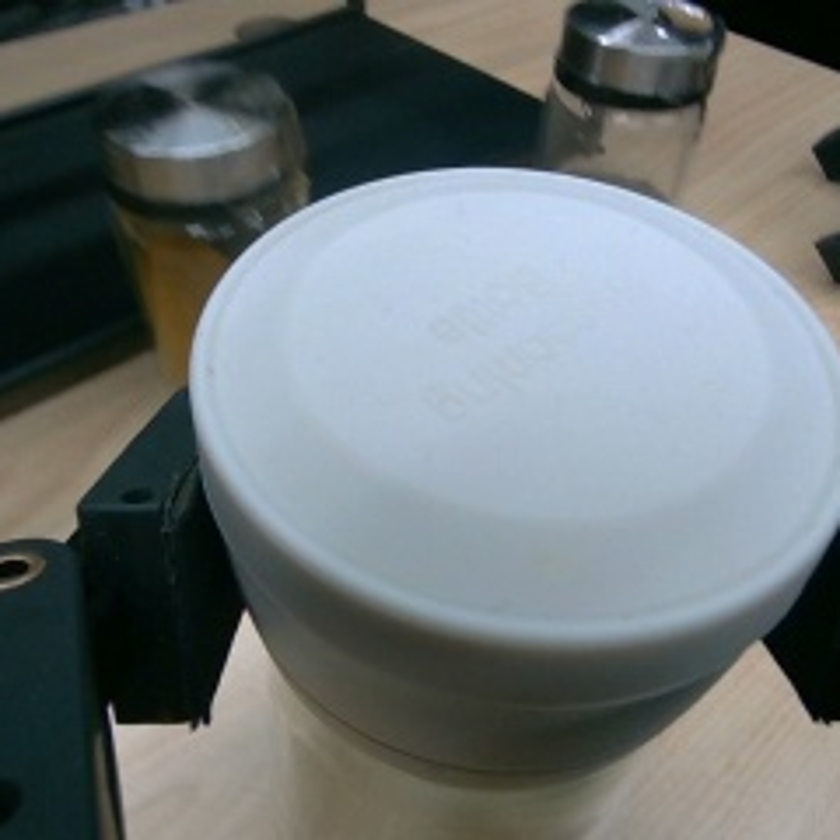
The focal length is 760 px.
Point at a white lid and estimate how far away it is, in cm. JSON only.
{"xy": [523, 404], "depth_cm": 6.9}
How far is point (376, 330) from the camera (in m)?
0.07
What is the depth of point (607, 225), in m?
0.09
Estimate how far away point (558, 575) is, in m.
0.06
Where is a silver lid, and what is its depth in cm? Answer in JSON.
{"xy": [642, 43], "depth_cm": 24.1}
